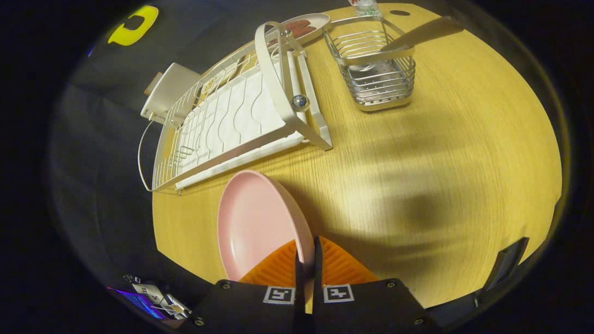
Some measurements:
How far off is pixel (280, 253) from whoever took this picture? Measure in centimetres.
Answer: 10.9
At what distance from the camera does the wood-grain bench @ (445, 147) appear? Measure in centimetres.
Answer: 13.1
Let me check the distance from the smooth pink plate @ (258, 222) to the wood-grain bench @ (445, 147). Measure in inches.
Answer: 8.9
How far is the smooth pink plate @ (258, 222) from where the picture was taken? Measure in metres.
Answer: 0.197
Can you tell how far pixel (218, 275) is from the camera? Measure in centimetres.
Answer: 23.6
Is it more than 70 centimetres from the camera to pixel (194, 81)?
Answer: no
